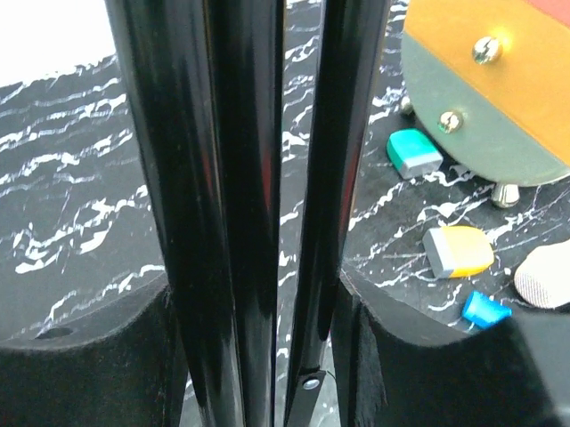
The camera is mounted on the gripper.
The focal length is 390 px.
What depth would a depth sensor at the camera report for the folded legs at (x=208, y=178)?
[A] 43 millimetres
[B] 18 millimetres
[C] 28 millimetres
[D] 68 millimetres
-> [D]
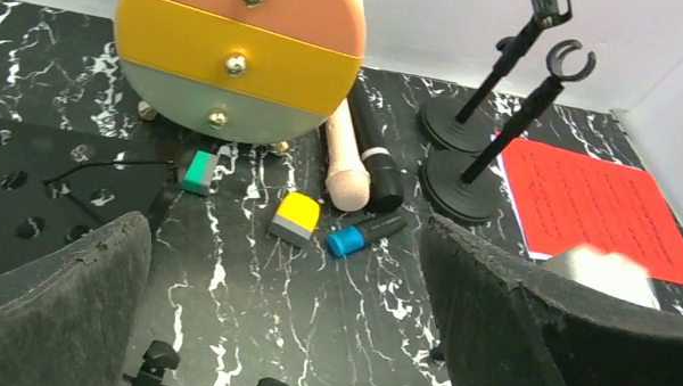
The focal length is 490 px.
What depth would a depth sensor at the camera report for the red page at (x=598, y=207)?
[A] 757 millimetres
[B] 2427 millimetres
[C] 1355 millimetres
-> [A]
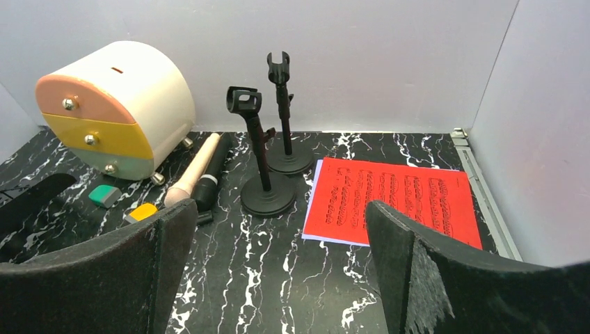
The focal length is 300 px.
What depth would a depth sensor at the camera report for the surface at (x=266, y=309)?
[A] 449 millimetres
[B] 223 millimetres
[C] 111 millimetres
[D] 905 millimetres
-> [A]
